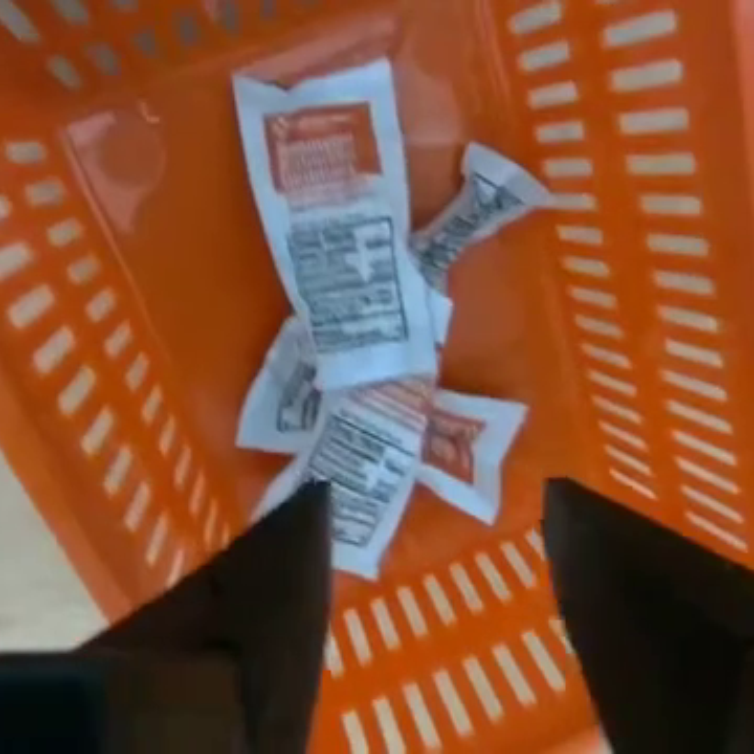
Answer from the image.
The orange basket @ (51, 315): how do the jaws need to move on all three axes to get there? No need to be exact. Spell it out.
left by six centimetres, then up by three centimetres, then forward by zero centimetres

